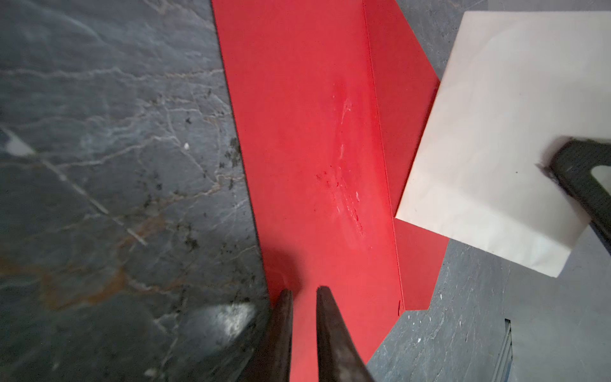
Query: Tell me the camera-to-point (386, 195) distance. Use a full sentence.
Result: The z-distance from the camera to point (386, 195) is 157 mm.
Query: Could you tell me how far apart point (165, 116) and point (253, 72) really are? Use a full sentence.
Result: As the crow flies, point (165, 116) to point (253, 72) is 40 mm.
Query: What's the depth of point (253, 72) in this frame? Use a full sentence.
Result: The estimated depth of point (253, 72) from the camera is 91 mm.
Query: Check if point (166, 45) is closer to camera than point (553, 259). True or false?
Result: true
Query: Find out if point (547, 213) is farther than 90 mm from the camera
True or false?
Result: true
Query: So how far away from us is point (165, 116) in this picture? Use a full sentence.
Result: Point (165, 116) appears at a camera distance of 71 mm.
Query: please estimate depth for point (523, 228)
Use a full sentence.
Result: Point (523, 228) sits 132 mm from the camera.
